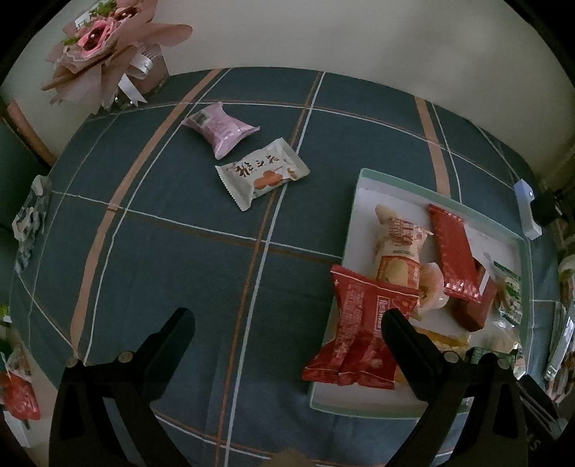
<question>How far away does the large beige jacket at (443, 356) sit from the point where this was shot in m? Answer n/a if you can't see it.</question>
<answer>n/a</answer>
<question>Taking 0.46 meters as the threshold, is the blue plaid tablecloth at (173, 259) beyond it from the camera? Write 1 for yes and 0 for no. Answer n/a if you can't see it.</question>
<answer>0</answer>
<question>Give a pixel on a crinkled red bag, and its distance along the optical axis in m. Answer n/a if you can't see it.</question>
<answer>(363, 331), 0.126 meters</answer>
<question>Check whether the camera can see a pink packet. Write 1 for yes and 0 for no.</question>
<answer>1</answer>
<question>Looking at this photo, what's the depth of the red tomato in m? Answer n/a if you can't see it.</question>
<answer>n/a</answer>
